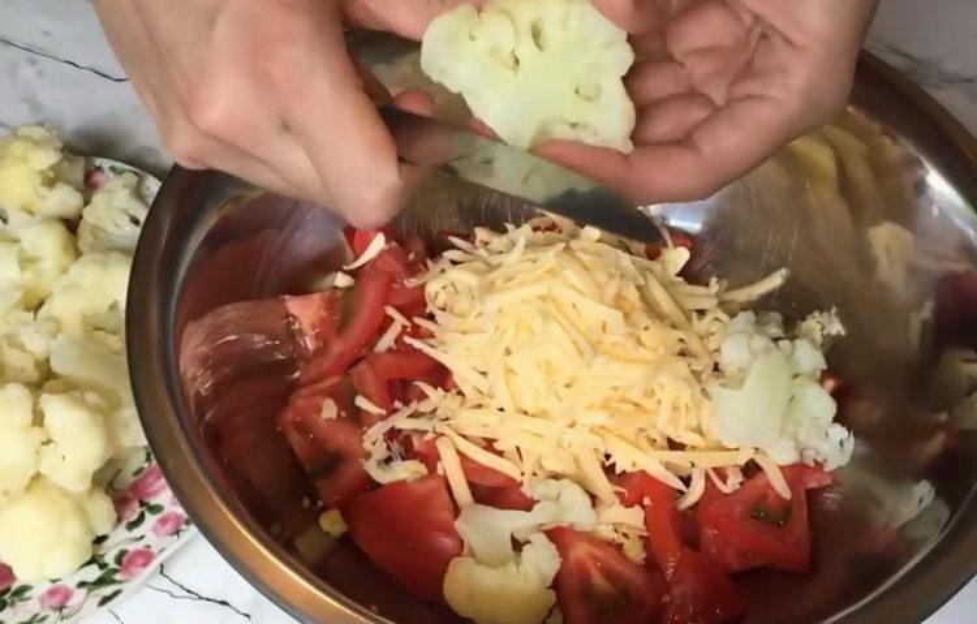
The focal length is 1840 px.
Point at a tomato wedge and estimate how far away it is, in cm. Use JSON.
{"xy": [326, 442], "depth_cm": 59.8}
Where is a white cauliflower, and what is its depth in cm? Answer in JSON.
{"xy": [777, 396], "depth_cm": 59.5}
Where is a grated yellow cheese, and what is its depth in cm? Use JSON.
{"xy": [572, 360], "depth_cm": 59.2}
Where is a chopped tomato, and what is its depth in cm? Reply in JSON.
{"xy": [761, 523], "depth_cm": 58.5}
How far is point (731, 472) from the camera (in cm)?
59.4
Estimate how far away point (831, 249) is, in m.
0.641
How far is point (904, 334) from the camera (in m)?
0.617
